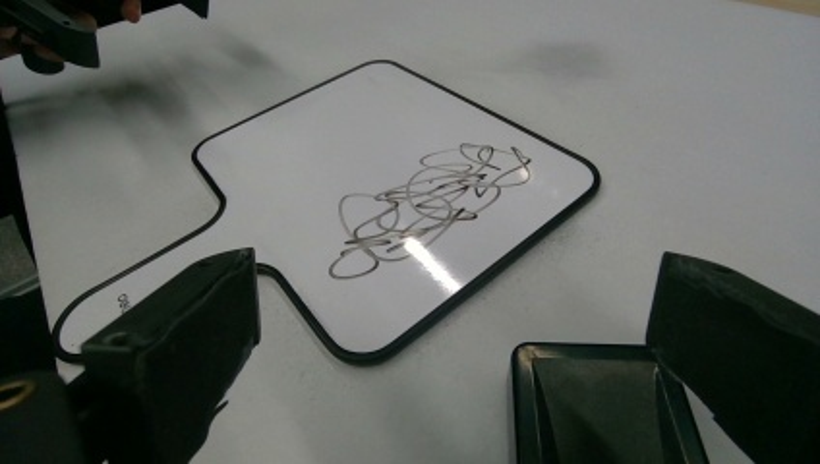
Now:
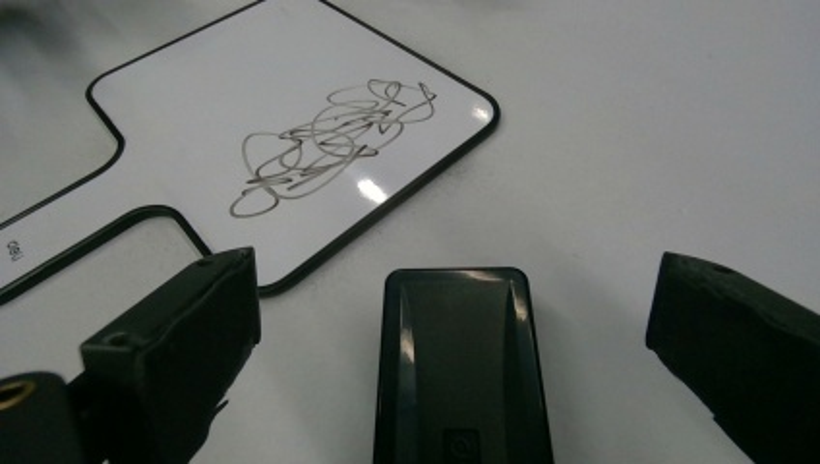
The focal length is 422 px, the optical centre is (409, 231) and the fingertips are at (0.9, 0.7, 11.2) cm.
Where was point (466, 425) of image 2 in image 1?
out of view
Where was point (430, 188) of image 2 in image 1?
[533, 254]
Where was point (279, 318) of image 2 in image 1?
[383, 389]
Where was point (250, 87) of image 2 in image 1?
[344, 151]
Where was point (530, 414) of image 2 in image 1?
out of view
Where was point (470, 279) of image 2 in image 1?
[610, 358]
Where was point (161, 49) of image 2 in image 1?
[260, 114]
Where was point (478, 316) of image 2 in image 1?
[624, 400]
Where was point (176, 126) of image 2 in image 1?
[275, 187]
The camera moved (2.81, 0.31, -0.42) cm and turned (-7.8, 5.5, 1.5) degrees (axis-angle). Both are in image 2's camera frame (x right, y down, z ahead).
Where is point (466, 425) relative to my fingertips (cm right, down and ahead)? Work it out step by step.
Match in image 1: out of view, so can't triangulate
Estimated depth ≈ 11.8 cm
Right of the camera = (x - centre x) × depth / focal length = (466 - 409) × 11.8 / 422 = 1.6 cm
Down from the camera = (y - centre y) × depth / focal length = (425 - 231) × 11.8 / 422 = 5.4 cm
From the fingertips = (right, down, depth) - fingertips = (1.6, 5.4, 11.8) - (0.9, 0.7, 11.2) = (0.7, 4.7, 0.6) cm
Is that point where the fingertips would close? no
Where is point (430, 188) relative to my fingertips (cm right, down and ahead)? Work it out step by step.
Match in image 1: (533, 254)
Lens distortion: small
Corrected for the turn = (533, 254) rotated by (7.8, -5.5, -1.5) degrees = (490, 194)
Disparity in x = 490 - 430 = 60 px
Pixels from centre = 490 - 409 = 81 px
Depth = (focal length × move right - pixels from centre × move ahead) / disparity = (422 × 2.81 - 81 × (-0.42)) / 60 = (1185.82 - (-34.02)) / 60 = 1219.84 / 60 = 20.3 cm
Right of the camera = (x - centre x) × depth / focal length = (430 - 409) × 20.3 / 422 = 1.0 cm
Down from the camera = (y - centre y) × depth / focal length = (188 - 231) × 20.3 / 422 = -2.1 cm
From the fingertips = (right, down, depth) - fingertips = (1.0, -2.1, 20.3) - (0.9, 0.7, 11.2) = (0.1, -2.8, 9.1) cm
Is that point where the fingertips would close? no
